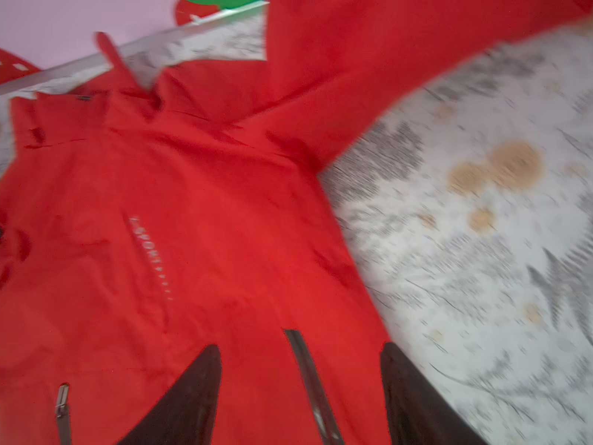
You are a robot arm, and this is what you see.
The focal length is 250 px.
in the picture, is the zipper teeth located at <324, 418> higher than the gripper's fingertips no
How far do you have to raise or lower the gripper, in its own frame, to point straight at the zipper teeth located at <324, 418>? down by 17.0 cm
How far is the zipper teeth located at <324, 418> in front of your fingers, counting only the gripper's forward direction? roughly 6.8 cm
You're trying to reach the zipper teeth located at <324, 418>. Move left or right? right
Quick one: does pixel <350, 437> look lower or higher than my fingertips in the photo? lower
